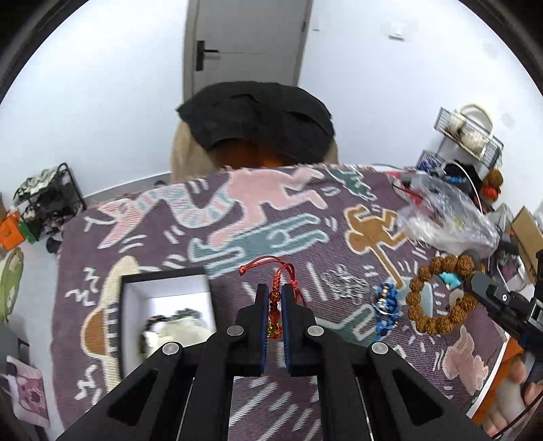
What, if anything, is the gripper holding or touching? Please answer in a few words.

A red looped string or band.

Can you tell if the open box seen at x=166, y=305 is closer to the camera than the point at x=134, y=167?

Yes.

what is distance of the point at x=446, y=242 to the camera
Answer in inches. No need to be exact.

12 inches.

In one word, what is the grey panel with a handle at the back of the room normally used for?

Entry

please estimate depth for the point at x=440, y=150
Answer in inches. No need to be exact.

24 inches.

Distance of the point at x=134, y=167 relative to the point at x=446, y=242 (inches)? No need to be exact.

73 inches.

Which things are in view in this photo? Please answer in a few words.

Patterned table, white open box, beaded jewellery, chair, dark garment, door, wire rack, clear plastic bag.

